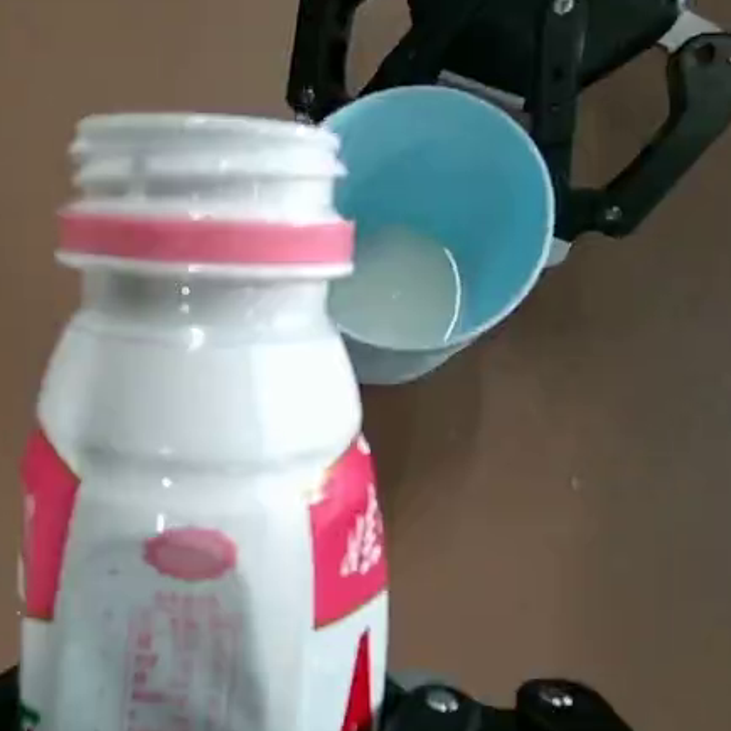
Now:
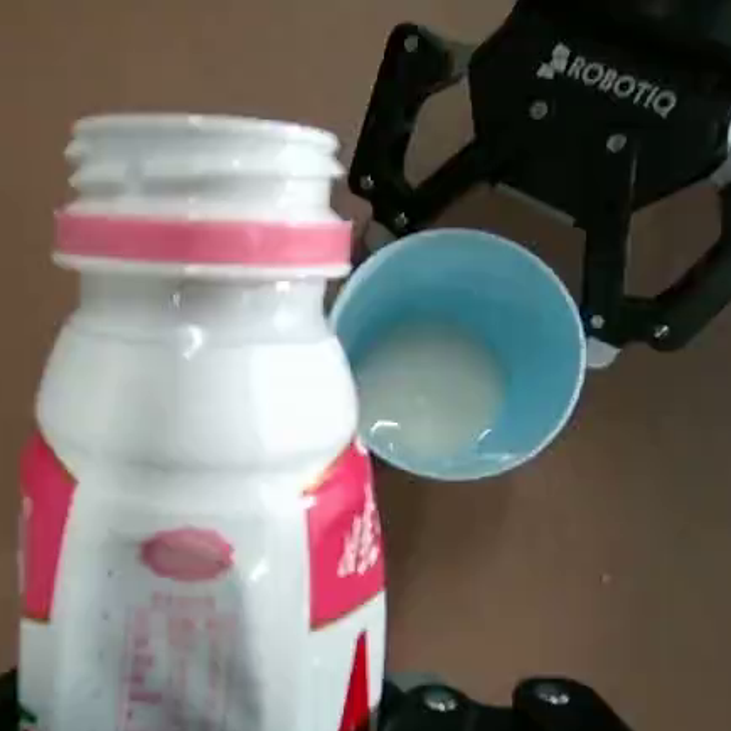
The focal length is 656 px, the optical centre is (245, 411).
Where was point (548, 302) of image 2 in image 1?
[495, 156]
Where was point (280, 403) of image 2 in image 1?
moved
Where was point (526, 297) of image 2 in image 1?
[472, 158]
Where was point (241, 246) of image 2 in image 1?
moved
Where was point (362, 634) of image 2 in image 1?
on the gripper
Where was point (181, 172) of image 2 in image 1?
moved
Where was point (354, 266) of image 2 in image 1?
hidden
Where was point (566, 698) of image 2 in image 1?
on the gripper
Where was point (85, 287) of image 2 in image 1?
on the gripper
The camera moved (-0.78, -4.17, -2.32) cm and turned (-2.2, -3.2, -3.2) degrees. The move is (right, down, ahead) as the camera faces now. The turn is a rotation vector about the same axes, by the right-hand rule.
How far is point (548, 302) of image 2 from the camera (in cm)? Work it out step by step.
Same point in image 1: (495, 156)
Lens distortion: small
Without the rotation = (495, 156) rotated by (2.2, 3.2, 3.2) degrees = (558, 136)
Shift in y = 136 - 302 = -166 px
Pixels from centre = 136 - 411 = -275 px
Depth = (focal length * move down - pixels from centre * move ahead) / shift = (656 * (-4.17) - (-275) * (-2.32)) / (-166) = (-2735.52 - 638) / (-166) = -3373.52 / (-166) = 20.3 cm
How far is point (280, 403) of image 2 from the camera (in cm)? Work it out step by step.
Same point in image 1: it moved, so can't triangulate
Depth by eye ≈ 7.7 cm
